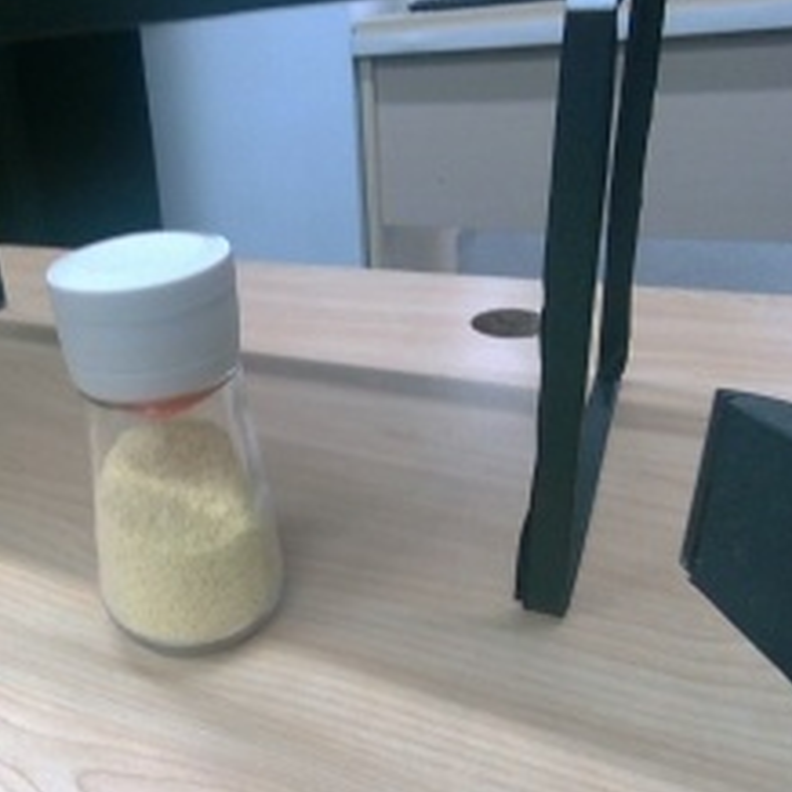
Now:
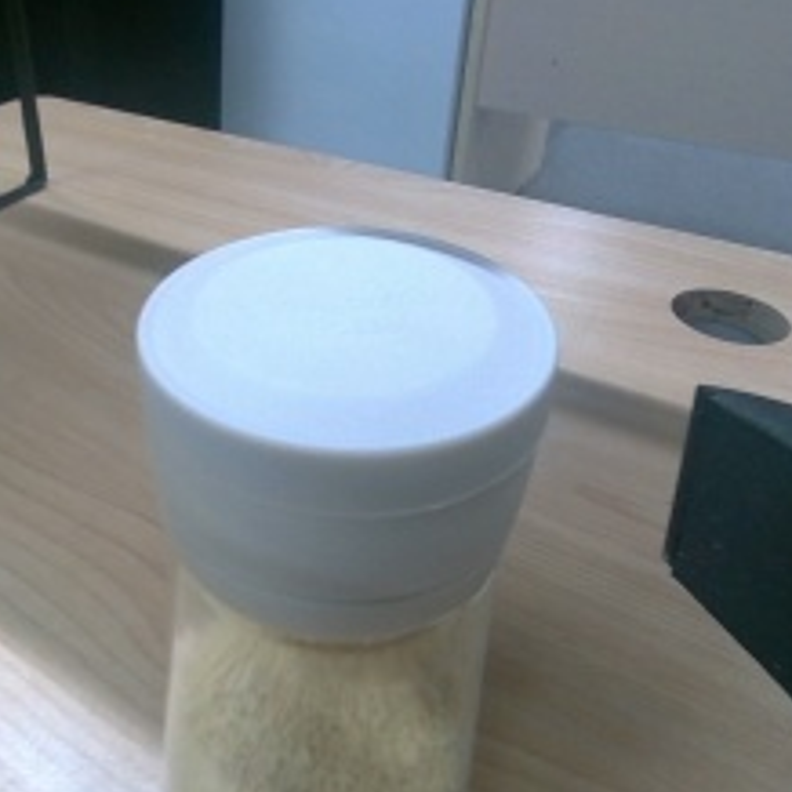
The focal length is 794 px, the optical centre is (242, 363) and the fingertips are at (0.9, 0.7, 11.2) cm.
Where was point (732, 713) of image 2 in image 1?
[466, 528]
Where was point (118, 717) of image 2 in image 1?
[72, 582]
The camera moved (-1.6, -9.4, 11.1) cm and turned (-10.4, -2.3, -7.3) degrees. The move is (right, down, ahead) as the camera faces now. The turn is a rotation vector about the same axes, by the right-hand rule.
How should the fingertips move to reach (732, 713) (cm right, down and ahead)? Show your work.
Match in image 1: (466, 528)
Lens distortion: small
Corrected for the turn = (466, 528) rotated by (10.4, 2.3, 7.3) degrees = (481, 412)
Disparity in y = 412 − 713 = -301 px
Pixels from centre = 412 − 363 = 49 px
Depth = (focal length × move down − pixels from centre × move ahead) ÷ disparity = (794 × (-9.4) − 49 × 11.1) ÷ (-301) = (-7463.6 − 543.9) ÷ (-301) = -8007.5 ÷ (-301) = 26.6 cm
Right of the camera ≈ 16.6 cm
Down from the camera ≈ 11.9 cm
From the fingertips = (right, down, depth) − fingertips = (16.6, 11.9, 26.6) − (0.9, 0.7, 11.2) = (15.7, 11.2, 15.4) cm
If I closed now, would that point be between the fingertips? no
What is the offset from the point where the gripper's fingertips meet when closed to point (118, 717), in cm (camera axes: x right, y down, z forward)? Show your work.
Match in image 1: (72, 582)
Lens distortion: small
Corrected for the turn = (72, 582) rotated by (10.4, 2.3, 7.3) degrees = (93, 412)
Disparity in y = 412 − 717 = -305 px
Pixels from centre = 412 − 363 = 49 px
Depth = (focal length × move down − pixels from centre × move ahead) ÷ disparity = (794 × (-9.4) − 49 × 11.1) ÷ (-305) = (-7463.6 − 543.9) ÷ (-305) = -8007.5 ÷ (-305) = 26.3 cm
Right of the camera = (x − centre x) × depth ÷ focal length = (118 − 242) × 26.3 ÷ 794 = -4.1 cm
Down from the camera = (y − centre y) × depth ÷ focal length = (717 − 363) × 26.3 ÷ 794 = 11.7 cm
From the fingertips = (right, down, depth) − fingertips = (-4.1, 11.7, 26.3) − (0.9, 0.7, 11.2) = (-5.0, 11.0, 15.1) cm
If I closed now, would that point be between the fingertips? no
